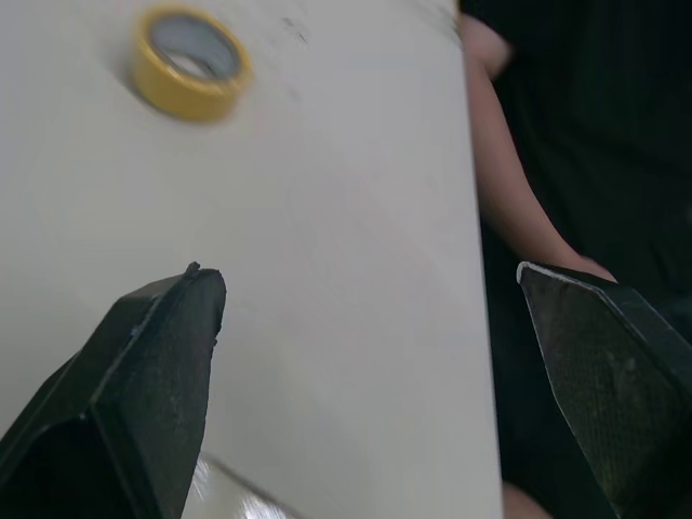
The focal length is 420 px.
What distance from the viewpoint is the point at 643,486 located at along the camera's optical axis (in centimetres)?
6.3

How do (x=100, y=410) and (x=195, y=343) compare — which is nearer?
(x=100, y=410)

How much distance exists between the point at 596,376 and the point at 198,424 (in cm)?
7.4

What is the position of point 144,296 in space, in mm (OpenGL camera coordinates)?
(-35, -6, -73)

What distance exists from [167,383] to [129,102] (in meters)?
0.143

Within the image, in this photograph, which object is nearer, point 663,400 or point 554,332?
point 663,400

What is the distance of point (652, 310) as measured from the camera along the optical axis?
69 mm

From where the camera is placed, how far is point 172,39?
0.566 feet

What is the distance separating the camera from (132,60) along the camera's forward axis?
0.175 metres

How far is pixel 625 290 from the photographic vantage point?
0.242 feet

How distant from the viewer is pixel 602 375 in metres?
0.070

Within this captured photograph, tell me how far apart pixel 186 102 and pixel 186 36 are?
1.22 inches

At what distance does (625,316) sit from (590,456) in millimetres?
28

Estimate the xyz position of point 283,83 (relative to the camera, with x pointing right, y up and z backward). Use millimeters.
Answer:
(-32, 91, -216)

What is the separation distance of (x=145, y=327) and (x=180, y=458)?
2.6cm

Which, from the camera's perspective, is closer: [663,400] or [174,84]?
[663,400]

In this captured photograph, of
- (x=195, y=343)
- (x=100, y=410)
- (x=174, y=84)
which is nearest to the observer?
(x=100, y=410)

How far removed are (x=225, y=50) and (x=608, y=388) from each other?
17.8 centimetres

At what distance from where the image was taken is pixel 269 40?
22.2cm

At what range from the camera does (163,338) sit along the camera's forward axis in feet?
0.217

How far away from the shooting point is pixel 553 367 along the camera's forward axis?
89mm

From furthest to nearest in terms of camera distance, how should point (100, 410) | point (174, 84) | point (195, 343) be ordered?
point (174, 84), point (195, 343), point (100, 410)

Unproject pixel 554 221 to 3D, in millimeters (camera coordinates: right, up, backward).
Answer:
(270, 51, -542)
